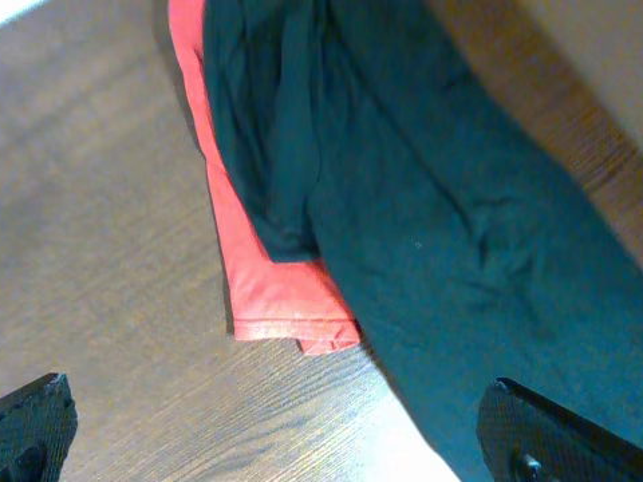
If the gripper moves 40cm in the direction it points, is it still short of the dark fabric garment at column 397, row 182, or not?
No
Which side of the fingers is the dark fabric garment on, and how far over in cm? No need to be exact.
Right 9cm
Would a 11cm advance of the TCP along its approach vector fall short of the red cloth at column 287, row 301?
Yes
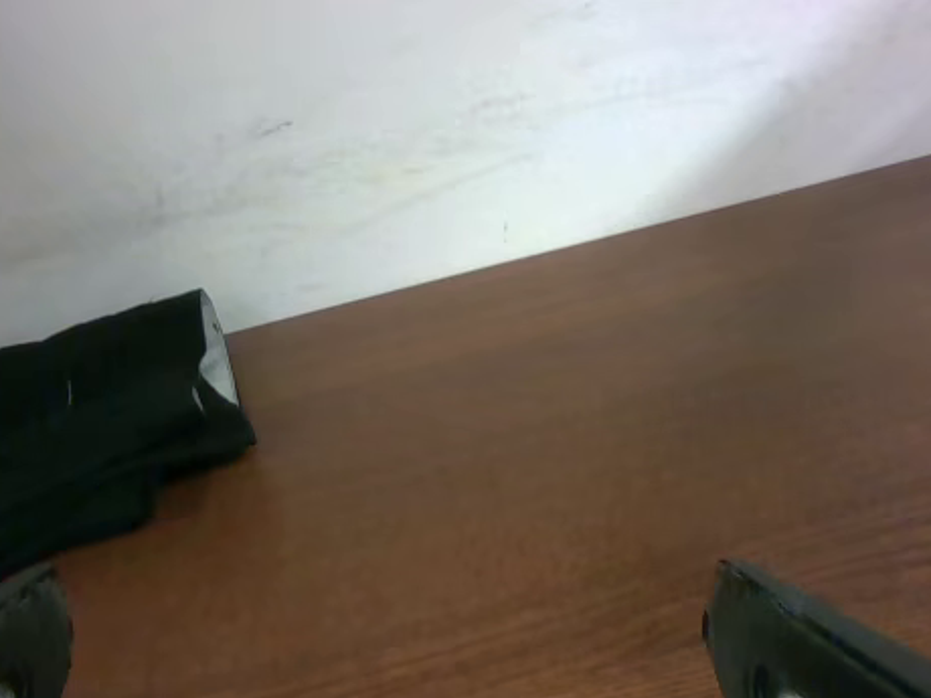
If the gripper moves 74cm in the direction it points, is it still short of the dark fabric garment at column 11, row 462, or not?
No
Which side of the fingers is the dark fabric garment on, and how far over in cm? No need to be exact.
Left 27cm
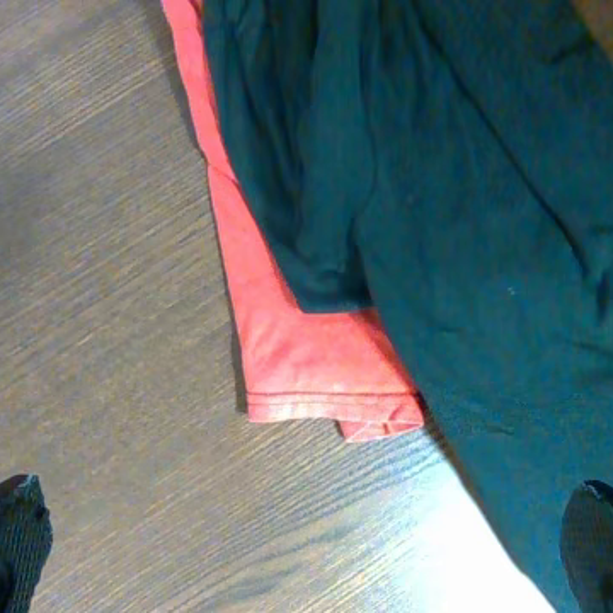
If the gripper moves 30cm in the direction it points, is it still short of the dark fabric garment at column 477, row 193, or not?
No
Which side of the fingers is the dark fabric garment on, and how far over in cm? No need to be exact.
Right 9cm
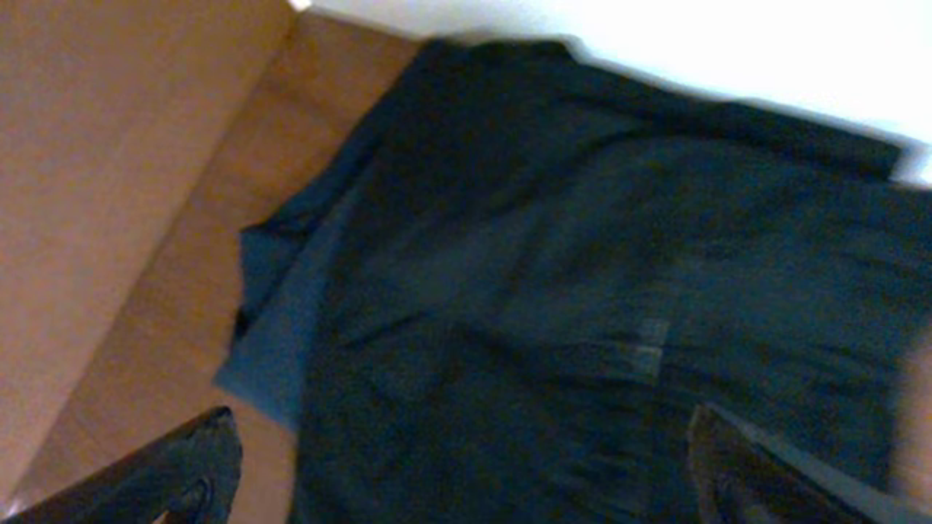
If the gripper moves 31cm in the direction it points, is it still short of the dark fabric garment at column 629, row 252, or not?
No
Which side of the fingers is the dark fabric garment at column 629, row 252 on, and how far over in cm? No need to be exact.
Right 9cm
